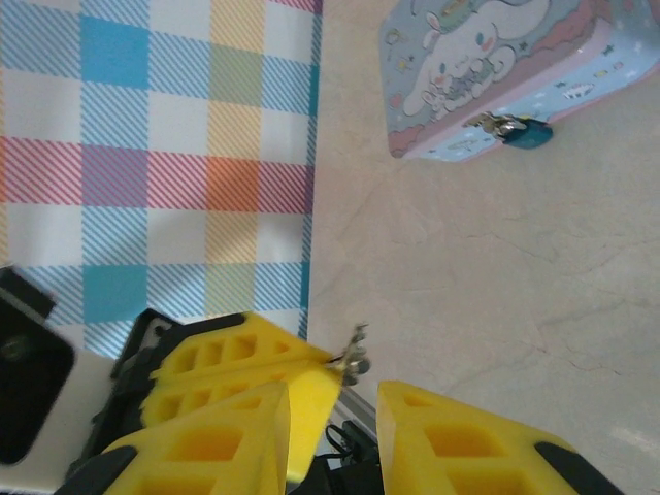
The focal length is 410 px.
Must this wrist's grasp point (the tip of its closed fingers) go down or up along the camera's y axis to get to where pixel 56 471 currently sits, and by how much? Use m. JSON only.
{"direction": "down", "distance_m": 0.040}

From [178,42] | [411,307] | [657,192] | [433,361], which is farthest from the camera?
[178,42]

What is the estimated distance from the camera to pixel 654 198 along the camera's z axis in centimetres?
23.8

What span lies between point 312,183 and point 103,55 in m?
0.37

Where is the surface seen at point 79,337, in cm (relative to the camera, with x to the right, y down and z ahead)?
(-36.2, 13.1, 59.4)

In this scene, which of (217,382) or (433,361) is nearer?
(217,382)

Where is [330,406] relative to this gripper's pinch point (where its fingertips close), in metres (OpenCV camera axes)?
(0.000, 0.014, 0.033)

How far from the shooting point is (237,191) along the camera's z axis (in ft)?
2.22

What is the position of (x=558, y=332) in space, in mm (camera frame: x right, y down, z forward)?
(169, 61, 291)

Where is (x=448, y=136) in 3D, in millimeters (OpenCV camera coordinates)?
(92, -84, 302)

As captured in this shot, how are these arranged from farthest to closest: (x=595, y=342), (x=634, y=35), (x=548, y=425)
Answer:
(x=548, y=425) → (x=595, y=342) → (x=634, y=35)

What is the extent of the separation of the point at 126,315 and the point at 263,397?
618mm

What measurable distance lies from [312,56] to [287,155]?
181 millimetres

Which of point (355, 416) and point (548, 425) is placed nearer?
point (548, 425)

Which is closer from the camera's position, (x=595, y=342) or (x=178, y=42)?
(x=595, y=342)

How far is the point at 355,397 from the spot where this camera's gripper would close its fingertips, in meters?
0.49

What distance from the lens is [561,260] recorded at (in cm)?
28.9

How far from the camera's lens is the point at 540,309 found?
0.30 meters

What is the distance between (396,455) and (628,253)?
255 mm

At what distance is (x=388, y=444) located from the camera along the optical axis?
0.08 metres

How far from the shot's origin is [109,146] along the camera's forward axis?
1.922 ft

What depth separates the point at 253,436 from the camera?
2.61 inches

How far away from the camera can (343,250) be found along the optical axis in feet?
1.89

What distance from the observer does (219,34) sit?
63.7 centimetres

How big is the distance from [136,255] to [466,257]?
48.6cm

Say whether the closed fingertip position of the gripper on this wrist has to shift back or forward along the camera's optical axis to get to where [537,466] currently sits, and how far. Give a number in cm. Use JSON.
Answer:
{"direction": "back", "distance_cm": 3.6}

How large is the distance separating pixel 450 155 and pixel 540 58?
0.421 ft
